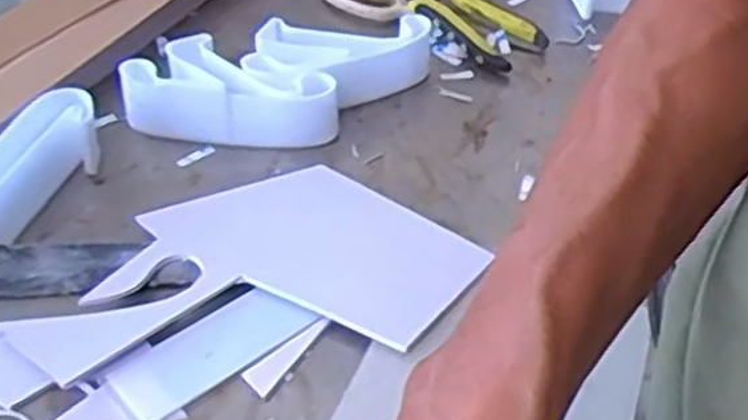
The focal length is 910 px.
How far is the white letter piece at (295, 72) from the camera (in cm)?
61.9
